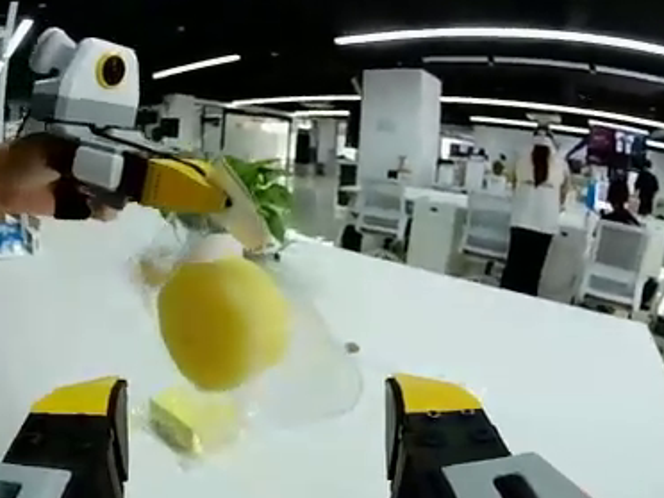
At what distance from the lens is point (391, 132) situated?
5559 mm

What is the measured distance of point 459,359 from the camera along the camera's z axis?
660 millimetres

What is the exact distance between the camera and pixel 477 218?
3162 mm

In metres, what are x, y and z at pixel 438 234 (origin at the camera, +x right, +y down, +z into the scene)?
(0.930, -0.111, 3.202)

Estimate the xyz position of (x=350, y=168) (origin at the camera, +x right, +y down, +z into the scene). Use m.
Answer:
(0.305, -1.220, 5.704)

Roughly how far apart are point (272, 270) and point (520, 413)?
2.489ft

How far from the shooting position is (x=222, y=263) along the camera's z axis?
0.192 metres

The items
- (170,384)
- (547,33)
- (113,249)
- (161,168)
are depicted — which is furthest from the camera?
(547,33)

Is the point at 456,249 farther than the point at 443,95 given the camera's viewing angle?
No

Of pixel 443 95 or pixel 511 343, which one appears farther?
pixel 443 95

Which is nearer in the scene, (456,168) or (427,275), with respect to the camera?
(427,275)

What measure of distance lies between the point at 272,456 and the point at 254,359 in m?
0.283

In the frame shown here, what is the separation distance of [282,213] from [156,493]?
74.7cm

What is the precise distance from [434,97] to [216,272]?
20.439 feet

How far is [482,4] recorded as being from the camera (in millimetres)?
2889

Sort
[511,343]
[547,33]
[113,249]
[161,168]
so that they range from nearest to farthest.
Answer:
1. [161,168]
2. [511,343]
3. [113,249]
4. [547,33]

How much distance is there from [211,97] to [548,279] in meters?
5.484

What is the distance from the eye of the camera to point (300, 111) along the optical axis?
5.558 metres

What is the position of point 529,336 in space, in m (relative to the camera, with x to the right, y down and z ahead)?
(0.454, 0.201, 0.759)

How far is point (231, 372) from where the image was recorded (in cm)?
18.5

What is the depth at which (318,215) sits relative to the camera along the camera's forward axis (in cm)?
536.8

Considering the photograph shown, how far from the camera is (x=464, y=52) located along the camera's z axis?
4.645 meters

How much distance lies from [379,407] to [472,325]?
1.272 feet
